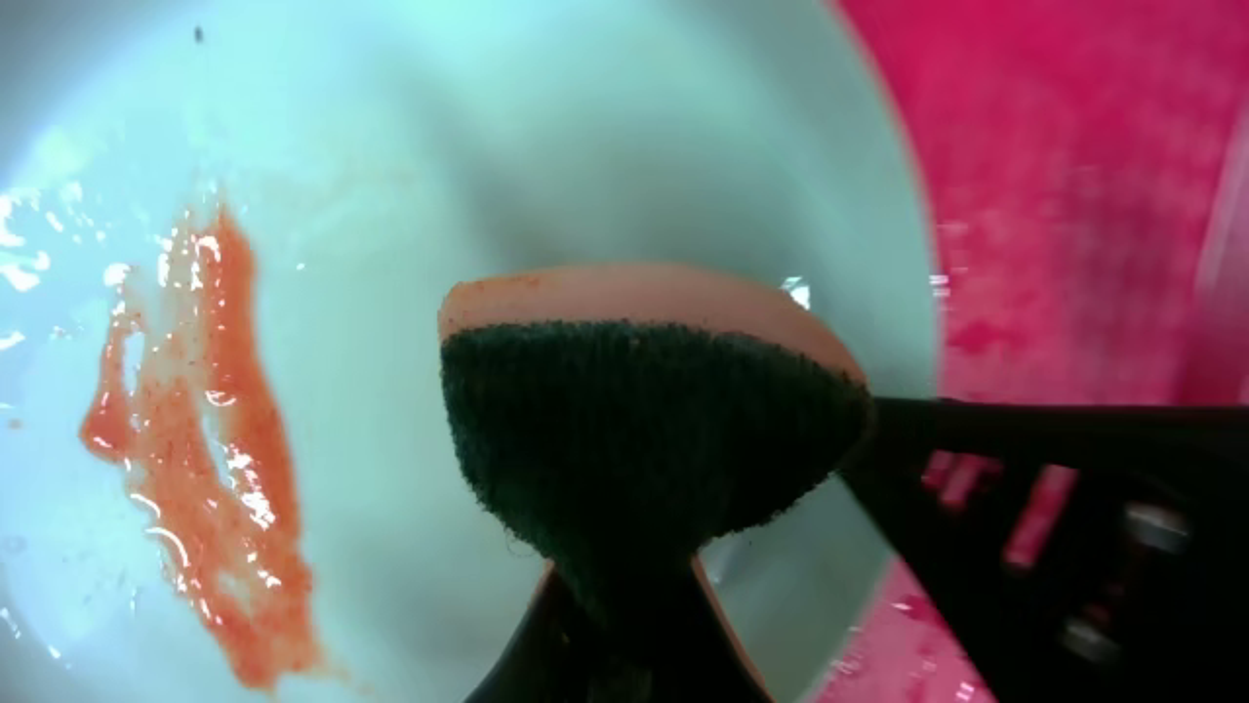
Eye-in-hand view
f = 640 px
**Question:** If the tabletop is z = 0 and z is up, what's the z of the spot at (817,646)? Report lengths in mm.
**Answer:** About 24 millimetres.

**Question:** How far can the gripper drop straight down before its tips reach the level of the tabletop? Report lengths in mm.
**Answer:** About 36 millimetres.

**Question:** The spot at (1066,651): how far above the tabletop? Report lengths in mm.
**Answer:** About 60 millimetres.

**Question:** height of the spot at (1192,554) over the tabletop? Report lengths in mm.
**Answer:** About 72 millimetres.

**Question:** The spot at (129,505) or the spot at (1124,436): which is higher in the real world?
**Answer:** The spot at (1124,436).

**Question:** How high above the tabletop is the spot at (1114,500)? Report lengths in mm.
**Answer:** About 61 millimetres.

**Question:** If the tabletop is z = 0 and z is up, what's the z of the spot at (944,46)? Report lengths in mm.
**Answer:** About 0 millimetres.

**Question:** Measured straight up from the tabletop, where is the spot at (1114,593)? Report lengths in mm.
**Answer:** About 64 millimetres.

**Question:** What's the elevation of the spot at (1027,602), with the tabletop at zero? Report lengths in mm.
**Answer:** About 53 millimetres.

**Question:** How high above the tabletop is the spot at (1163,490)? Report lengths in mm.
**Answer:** About 67 millimetres.

